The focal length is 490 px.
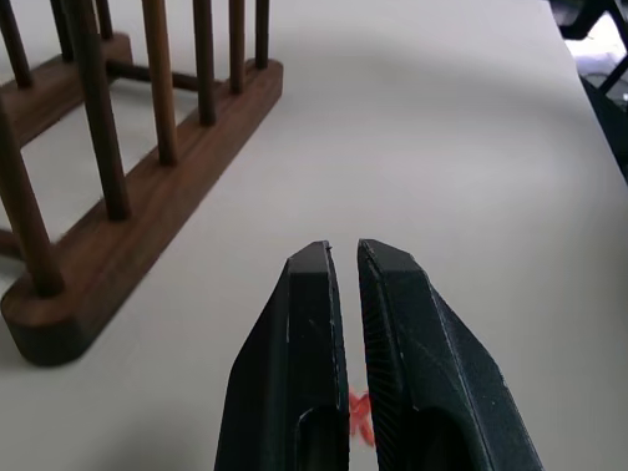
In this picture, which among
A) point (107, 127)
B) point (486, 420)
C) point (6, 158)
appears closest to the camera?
point (486, 420)

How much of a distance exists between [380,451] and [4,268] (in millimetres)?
154

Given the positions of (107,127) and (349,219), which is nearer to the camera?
(107,127)

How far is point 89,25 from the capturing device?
0.419ft

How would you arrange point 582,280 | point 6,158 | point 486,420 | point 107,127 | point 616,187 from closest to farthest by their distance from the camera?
point 486,420, point 6,158, point 107,127, point 582,280, point 616,187

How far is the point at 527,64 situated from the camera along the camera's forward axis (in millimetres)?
380

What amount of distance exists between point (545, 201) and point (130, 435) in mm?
206

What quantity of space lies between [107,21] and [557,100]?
0.970 ft

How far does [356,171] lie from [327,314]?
0.566ft

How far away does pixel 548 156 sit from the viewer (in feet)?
0.903

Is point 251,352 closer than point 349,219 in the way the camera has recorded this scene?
Yes

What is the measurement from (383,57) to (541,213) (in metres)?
0.183

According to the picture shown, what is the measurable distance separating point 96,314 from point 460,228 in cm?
14.7

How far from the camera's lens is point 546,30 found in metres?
0.451

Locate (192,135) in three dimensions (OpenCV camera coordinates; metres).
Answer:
(-0.054, -0.045, 0.216)

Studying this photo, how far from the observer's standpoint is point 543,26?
1.511 ft

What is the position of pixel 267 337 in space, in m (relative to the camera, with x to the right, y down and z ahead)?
(-0.007, 0.015, 0.073)

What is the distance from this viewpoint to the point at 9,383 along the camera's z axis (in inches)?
5.43

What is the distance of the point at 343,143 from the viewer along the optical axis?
259mm

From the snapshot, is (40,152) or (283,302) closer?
(283,302)

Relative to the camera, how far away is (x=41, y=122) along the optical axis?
0.236m

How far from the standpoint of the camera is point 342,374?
6.6 cm

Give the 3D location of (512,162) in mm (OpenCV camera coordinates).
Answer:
(106, -39, 264)
